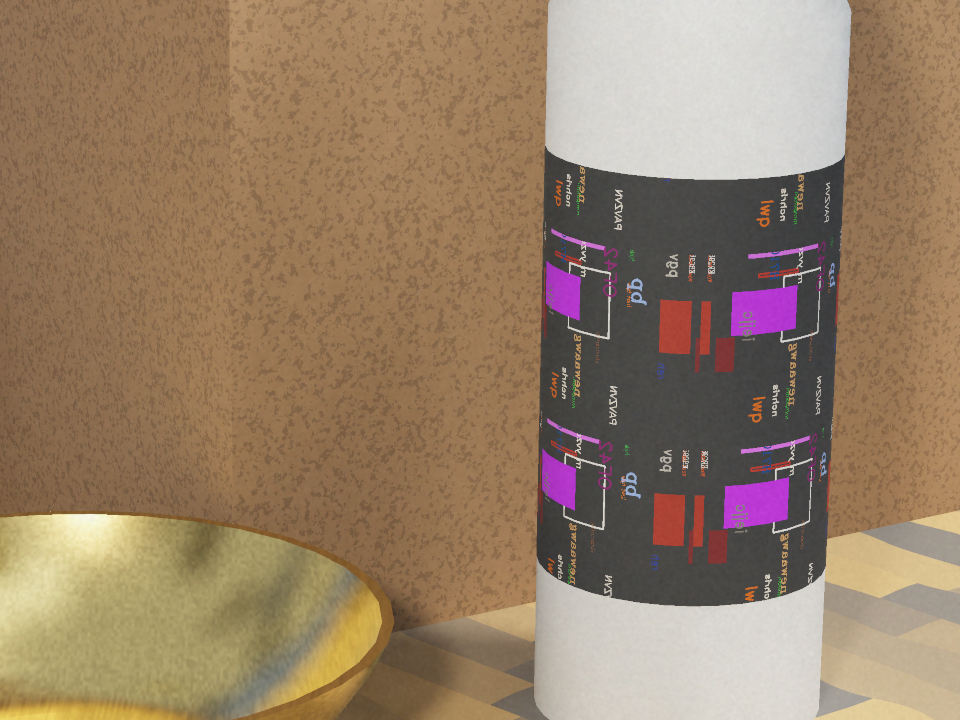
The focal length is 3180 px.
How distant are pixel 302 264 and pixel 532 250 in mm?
75

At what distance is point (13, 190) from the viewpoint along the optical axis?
94.3cm

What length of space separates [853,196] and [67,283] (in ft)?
0.769

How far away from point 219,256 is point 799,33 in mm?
171

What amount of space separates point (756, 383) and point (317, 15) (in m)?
0.153

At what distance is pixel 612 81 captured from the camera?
2.535 ft

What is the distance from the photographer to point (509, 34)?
2.845 feet

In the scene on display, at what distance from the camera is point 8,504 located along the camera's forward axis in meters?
0.978

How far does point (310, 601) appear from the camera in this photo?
82.2 cm

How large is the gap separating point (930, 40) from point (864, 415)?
0.381 feet

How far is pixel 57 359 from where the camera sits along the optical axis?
93.4 cm

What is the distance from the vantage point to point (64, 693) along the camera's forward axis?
83.1cm

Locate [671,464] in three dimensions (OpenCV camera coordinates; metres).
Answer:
(0.048, 0.026, 0.792)

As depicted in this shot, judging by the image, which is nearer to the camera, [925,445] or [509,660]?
[509,660]

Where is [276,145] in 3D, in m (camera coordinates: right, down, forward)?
(-0.053, -0.056, 0.835)

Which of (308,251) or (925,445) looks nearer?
(308,251)

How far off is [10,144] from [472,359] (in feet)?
0.526

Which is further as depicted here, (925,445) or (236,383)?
(925,445)

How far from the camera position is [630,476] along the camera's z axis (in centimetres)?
79.6

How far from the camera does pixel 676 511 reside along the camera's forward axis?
795 millimetres

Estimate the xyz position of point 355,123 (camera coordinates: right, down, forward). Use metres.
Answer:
(-0.033, -0.063, 0.847)
